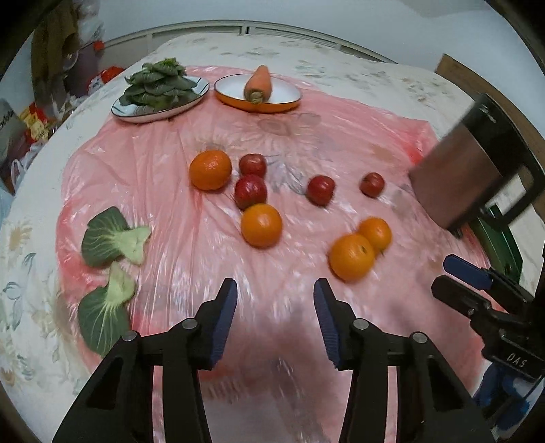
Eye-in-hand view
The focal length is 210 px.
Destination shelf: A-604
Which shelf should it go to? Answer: It should go to shelf A-604.
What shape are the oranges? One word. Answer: Round
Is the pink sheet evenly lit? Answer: No, it has bright glossy reflections scattered across it.
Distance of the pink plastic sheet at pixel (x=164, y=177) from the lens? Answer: 19.6cm
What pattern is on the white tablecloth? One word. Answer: Floral
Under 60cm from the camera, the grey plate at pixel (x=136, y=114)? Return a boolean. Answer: True
